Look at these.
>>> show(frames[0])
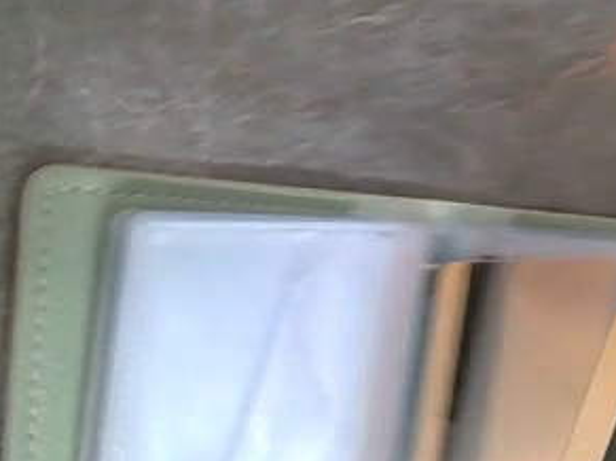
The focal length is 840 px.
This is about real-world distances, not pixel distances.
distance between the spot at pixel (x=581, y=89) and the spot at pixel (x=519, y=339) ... 5.8 cm
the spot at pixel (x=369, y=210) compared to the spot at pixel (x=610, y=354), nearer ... The spot at pixel (x=610, y=354)
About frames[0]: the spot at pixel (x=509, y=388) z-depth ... 18.2 cm
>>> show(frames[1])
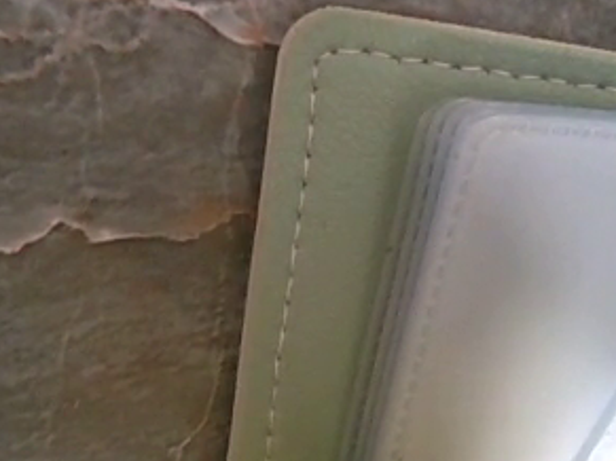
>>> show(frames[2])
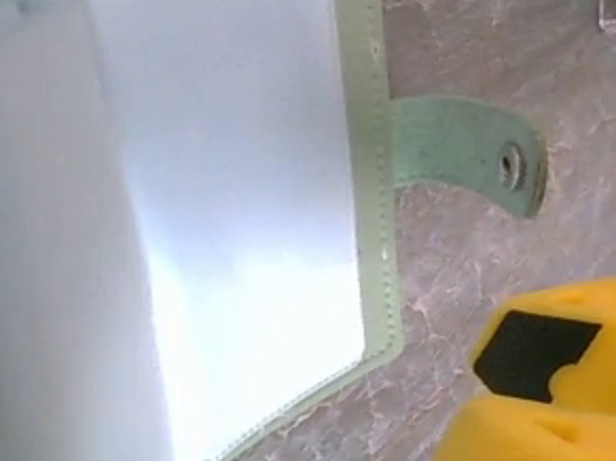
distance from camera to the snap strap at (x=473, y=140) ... 18.3 cm
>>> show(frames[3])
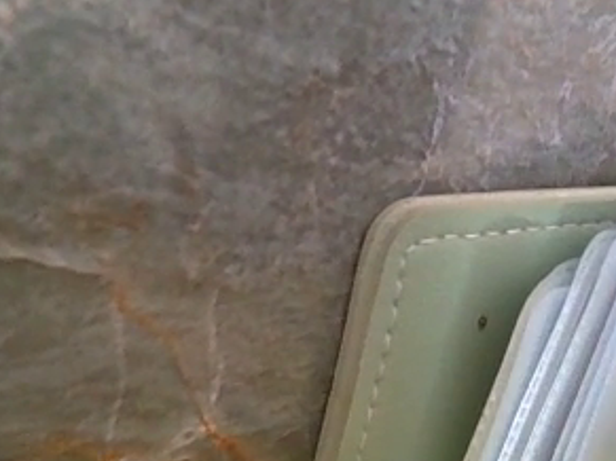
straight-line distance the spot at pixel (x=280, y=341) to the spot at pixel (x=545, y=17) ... 4.0 cm
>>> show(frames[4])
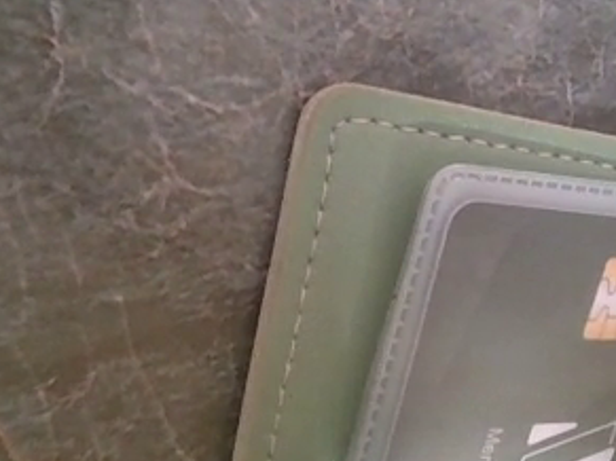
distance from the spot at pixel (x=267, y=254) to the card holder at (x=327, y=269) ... 0.7 cm
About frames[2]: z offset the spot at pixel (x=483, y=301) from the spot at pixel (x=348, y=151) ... 5.4 cm
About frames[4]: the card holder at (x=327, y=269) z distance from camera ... 9.1 cm
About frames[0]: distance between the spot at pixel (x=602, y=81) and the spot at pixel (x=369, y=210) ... 7.0 cm
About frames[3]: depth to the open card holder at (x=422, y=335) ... 8.6 cm
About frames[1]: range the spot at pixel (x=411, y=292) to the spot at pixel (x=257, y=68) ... 2.7 cm
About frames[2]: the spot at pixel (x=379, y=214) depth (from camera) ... 20.1 cm
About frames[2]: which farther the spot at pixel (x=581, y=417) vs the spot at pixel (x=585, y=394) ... The spot at pixel (x=585, y=394)
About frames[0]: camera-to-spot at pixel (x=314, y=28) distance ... 14.7 cm
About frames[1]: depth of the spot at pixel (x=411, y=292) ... 8.4 cm
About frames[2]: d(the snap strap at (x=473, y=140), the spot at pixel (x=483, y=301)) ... 7.3 cm
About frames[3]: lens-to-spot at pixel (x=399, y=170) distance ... 7.6 cm
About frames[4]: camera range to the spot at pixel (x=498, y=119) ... 9.2 cm
